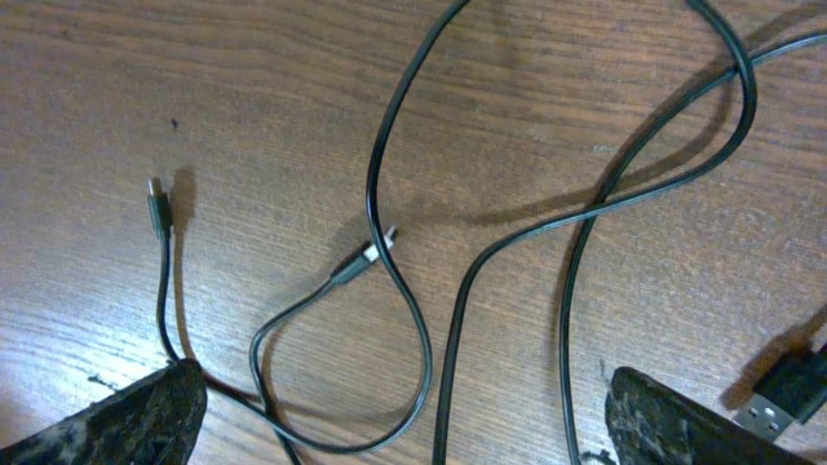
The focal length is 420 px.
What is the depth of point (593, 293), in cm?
15.6
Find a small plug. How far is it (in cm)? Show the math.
Position in the image: (157, 199)
Edges: (153, 179), (166, 237)
Size in the image = √((166 − 153)² + (237 − 179)²) = 59 px
Actual size ≈ 2.9 cm
Distance = focal length × actual size / size in the image = 420 × 2.9 / 59 = 20.6 cm
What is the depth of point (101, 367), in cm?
21.3
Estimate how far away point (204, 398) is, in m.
0.10
